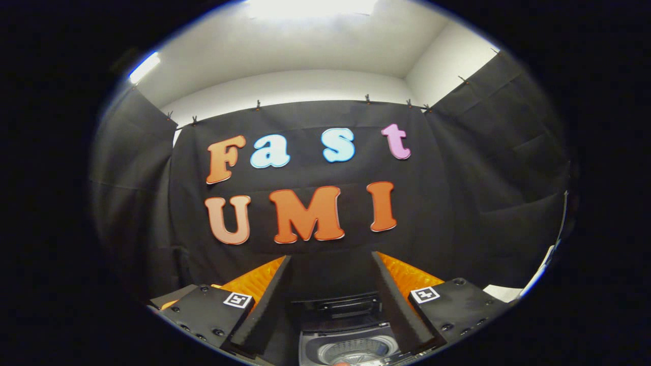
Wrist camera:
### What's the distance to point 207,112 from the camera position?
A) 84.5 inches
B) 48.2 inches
B

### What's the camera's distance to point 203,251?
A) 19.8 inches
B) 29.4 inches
B

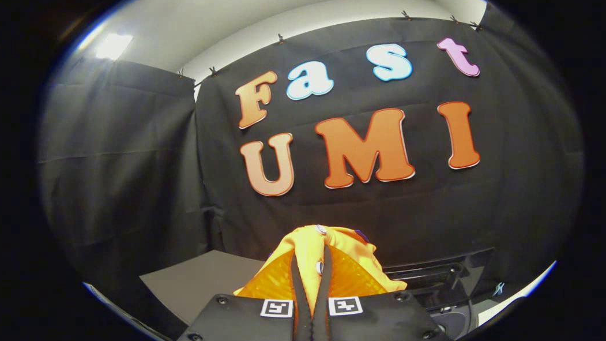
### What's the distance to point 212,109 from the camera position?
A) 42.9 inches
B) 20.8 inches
A

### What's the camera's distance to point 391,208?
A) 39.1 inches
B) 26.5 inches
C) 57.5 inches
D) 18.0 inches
B

